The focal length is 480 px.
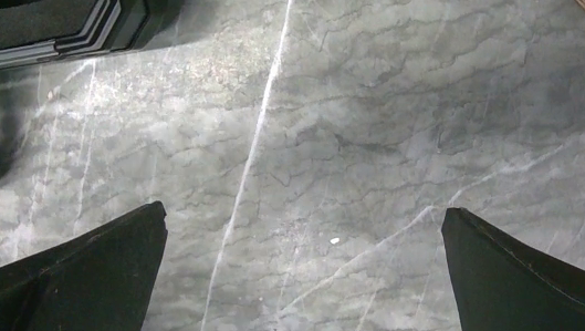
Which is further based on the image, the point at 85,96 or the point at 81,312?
the point at 85,96

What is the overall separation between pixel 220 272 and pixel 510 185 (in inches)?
5.55

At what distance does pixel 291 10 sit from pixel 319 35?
0.02m

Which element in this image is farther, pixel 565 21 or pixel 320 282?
pixel 320 282

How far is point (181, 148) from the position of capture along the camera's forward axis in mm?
225

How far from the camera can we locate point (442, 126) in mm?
202

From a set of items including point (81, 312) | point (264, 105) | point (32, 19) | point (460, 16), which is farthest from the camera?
point (264, 105)

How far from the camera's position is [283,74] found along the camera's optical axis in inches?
8.18

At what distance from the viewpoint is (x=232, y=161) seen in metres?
0.22

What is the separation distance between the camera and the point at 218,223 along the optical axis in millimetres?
231

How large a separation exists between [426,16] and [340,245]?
10.8 cm

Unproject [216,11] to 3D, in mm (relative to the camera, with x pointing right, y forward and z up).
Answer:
(-32, 206, 66)

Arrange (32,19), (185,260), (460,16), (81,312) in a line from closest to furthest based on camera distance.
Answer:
(81,312) < (32,19) < (460,16) < (185,260)

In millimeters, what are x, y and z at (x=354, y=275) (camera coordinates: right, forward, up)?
(29, 226, -52)

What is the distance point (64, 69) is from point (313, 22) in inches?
4.60

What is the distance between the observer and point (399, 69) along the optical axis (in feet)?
0.65

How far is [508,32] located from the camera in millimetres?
188

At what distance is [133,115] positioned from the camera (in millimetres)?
225

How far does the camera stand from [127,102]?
8.79 inches

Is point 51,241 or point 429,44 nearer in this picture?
point 429,44

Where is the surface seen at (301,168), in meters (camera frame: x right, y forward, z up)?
(0.004, 0.218, -0.001)

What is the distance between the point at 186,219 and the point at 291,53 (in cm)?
9.4
